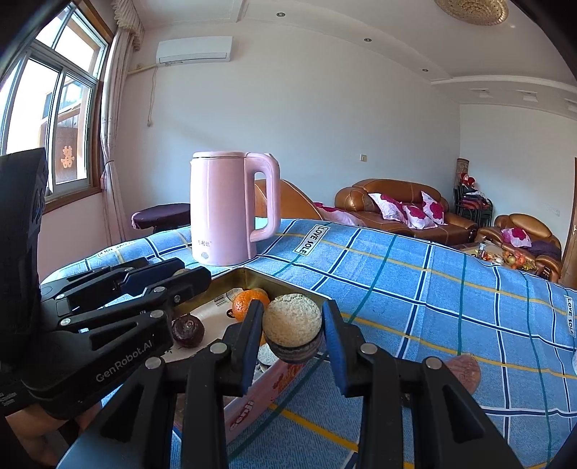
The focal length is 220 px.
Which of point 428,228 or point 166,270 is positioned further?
point 428,228

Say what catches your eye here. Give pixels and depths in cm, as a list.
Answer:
- round fruit (292,320): 11.1 cm
- dark purple fruit (188,330): 20.8 cm
- brownish disc (463,371): 12.8 cm

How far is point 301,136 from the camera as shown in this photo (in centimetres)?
224.6

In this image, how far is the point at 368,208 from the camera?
228.5 centimetres

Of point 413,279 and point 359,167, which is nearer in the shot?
point 413,279

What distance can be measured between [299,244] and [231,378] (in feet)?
1.302

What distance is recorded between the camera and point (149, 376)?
56 millimetres

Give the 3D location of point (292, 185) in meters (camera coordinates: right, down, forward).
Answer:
(0.009, -0.395, 1.365)

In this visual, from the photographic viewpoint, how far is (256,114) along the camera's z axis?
2011 mm

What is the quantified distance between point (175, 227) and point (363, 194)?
1.955 m

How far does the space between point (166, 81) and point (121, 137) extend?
29.55 inches

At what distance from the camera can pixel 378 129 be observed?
2.498 metres

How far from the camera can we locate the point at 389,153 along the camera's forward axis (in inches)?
104.88

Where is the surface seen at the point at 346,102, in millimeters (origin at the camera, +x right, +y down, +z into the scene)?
(682, -1804, 2250)

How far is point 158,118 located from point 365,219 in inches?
92.28

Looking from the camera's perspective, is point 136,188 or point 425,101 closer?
point 136,188

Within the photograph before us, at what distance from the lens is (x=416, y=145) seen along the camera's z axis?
109.47 inches

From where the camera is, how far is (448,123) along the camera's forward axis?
286.1cm
